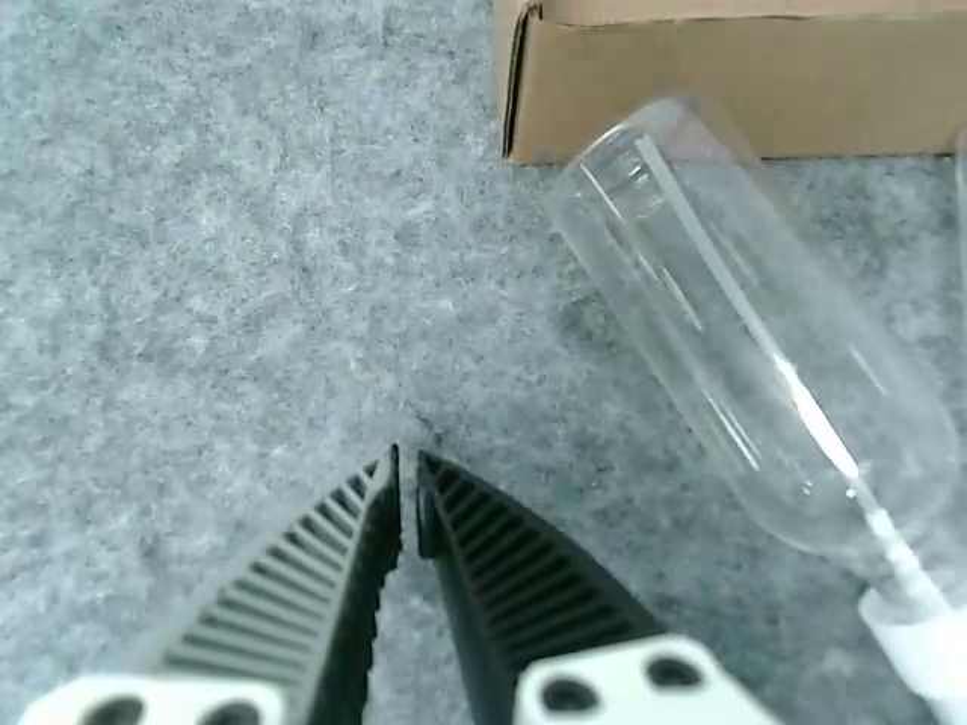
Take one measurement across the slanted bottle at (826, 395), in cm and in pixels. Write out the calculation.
Real span ~ 4.9 cm
Edge pixels: (723, 478), (895, 340)
Span in pixels = sqrt((895 - 723)**2 + (478 - 340)**2) = 221 px
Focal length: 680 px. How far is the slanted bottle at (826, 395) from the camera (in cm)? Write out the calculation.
Distance from the camera = focal length * real span / span in pixels = 680 * 4.9 / 221 = 15.1 cm
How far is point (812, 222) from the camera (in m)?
0.17
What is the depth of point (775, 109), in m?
0.15
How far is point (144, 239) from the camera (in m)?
0.17
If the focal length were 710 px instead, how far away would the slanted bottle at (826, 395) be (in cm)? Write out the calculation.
Distance from the camera = focal length * real span / span in pixels = 710 * 4.9 / 221 = 15.7 cm
